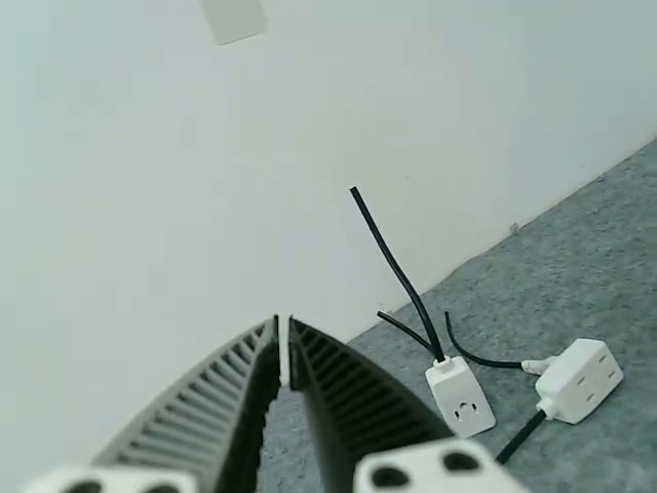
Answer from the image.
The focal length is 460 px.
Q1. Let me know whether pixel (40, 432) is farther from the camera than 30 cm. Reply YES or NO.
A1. YES.

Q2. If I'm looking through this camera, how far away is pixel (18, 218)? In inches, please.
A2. 16.2 in.

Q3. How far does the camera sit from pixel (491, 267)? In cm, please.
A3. 51.2 cm.

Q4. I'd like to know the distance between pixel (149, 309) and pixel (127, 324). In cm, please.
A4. 2.3 cm.

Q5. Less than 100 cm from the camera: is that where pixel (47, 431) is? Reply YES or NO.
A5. YES.

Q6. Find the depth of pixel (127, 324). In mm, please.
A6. 447 mm.

